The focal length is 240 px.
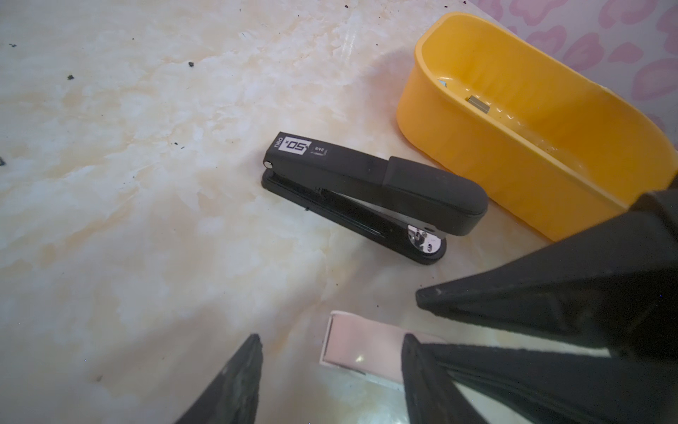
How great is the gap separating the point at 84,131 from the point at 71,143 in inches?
0.47

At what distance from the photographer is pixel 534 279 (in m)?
0.084

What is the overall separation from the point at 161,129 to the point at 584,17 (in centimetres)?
67.2

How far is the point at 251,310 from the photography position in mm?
146

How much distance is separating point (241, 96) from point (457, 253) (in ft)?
0.762

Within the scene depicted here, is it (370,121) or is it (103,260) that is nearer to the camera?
(103,260)

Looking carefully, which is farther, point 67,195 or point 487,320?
point 67,195

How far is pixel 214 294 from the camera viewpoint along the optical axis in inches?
5.72

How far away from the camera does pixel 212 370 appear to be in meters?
0.129

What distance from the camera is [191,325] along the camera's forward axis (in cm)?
13.6

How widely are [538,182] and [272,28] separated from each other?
31.1 centimetres

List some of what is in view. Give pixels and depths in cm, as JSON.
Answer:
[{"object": "yellow tub", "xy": [531, 176], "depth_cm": 18.4}, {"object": "larger black stapler", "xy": [366, 184], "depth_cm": 14.9}]

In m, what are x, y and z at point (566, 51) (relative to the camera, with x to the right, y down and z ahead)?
(0.447, -0.282, 0.448)

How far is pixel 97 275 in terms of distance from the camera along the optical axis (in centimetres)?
13.7

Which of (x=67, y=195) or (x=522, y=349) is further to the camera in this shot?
(x=67, y=195)

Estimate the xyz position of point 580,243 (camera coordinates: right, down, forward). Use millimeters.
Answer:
(86, 10, 81)

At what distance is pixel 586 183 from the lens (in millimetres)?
165

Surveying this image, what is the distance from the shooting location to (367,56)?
299mm
